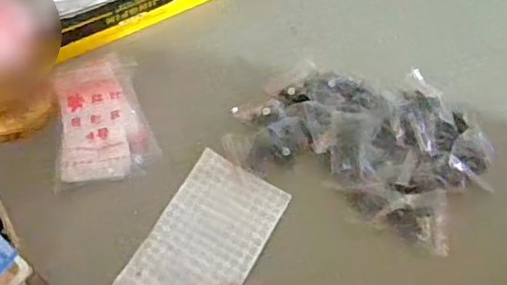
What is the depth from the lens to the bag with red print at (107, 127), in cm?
74.8
